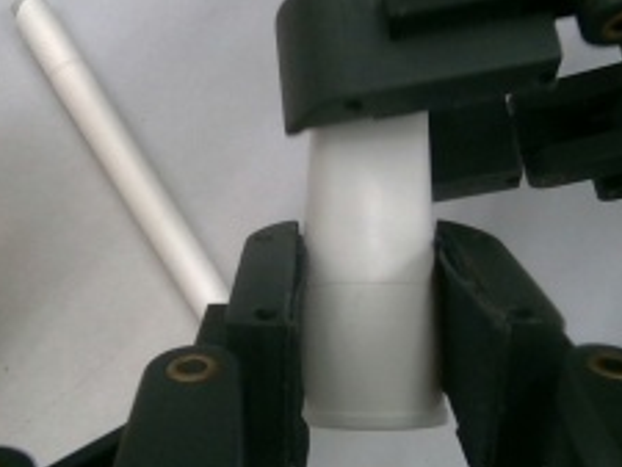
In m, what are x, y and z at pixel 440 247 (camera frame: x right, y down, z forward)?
(0.019, 0.002, 0.089)

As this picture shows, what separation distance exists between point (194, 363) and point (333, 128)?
0.128ft

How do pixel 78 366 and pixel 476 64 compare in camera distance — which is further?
pixel 78 366

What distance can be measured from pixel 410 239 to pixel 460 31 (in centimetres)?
2.8

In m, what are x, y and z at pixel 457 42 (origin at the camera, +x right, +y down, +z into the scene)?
(0.018, -0.023, 0.073)

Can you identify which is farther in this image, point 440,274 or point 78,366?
point 78,366

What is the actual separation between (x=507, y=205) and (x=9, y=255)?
168 mm

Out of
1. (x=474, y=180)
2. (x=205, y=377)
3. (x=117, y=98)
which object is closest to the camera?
(x=205, y=377)

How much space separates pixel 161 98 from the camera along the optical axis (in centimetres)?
20.2

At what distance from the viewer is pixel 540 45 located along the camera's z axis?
0.236 ft

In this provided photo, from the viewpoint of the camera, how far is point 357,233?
3.32 inches

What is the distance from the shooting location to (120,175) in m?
0.181

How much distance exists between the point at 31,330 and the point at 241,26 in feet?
0.410

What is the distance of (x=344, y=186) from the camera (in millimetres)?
86

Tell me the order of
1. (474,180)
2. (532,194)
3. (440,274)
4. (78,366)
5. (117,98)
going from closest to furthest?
(440,274) → (474,180) → (78,366) → (117,98) → (532,194)

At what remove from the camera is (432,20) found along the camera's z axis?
0.073 metres

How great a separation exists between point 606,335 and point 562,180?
11.1cm

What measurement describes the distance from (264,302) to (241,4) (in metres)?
0.173

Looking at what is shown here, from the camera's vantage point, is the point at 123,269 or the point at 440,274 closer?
the point at 440,274

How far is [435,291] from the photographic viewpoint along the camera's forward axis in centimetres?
8.7

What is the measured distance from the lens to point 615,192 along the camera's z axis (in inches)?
5.45

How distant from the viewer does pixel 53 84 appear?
0.614 ft

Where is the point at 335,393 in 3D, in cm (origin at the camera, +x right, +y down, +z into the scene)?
(0.3, 2.2, 8.3)
